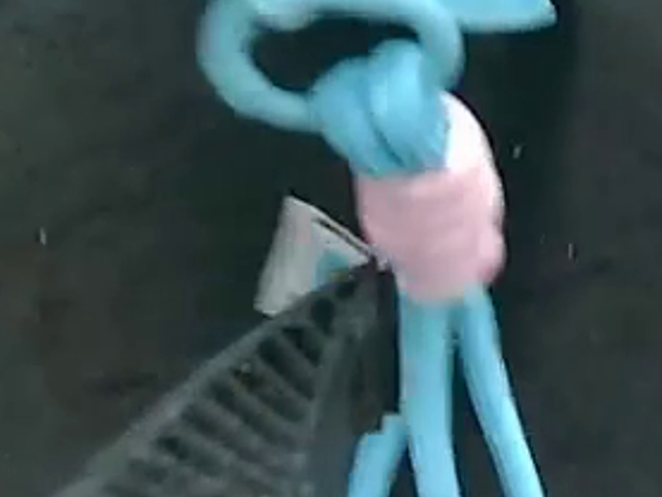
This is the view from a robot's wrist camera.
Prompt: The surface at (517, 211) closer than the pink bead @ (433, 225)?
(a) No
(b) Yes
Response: (a)

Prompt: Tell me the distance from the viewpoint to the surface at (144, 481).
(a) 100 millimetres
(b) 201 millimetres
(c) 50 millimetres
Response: (a)

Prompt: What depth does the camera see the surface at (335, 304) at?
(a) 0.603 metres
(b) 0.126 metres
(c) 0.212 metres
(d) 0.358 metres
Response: (b)

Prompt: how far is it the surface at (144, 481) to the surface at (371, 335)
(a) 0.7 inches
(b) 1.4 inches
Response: (b)

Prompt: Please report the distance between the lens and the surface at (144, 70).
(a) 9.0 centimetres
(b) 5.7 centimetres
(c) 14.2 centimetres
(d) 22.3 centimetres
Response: (d)

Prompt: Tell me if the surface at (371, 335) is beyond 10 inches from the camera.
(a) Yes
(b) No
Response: (b)

